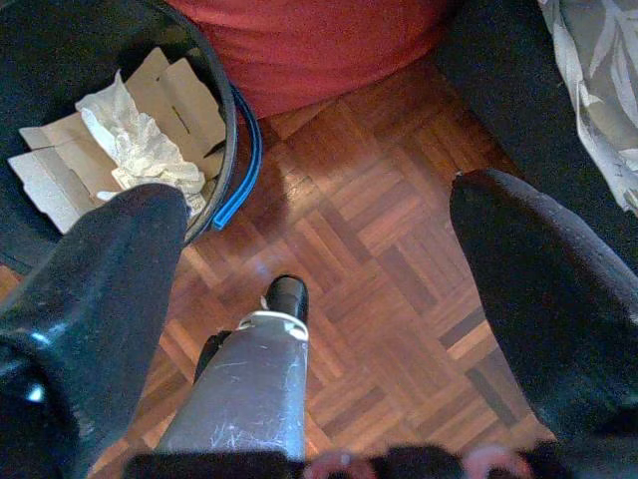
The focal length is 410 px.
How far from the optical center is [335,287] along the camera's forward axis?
0.650 metres

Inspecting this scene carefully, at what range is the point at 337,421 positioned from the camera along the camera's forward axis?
654 millimetres

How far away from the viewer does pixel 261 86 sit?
505 mm

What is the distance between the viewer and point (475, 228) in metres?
0.091

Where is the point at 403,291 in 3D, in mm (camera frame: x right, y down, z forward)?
(133, 90, 646)

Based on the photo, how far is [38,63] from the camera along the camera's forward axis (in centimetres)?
43.3

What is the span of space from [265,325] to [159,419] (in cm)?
43.3

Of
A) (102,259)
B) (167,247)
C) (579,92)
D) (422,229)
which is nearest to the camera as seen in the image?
(102,259)

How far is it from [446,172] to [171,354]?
531 millimetres

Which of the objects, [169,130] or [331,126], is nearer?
[169,130]

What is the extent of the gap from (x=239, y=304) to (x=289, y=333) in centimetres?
32.9

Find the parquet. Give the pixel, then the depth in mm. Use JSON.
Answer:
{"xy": [399, 289], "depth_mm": 647}

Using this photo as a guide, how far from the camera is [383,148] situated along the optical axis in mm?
639

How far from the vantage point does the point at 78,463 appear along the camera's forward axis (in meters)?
0.062

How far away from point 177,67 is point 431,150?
1.270 feet

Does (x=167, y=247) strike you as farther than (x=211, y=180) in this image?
No

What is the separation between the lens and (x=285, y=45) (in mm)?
440

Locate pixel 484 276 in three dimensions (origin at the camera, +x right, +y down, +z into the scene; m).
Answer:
(0.036, 0.009, 0.088)
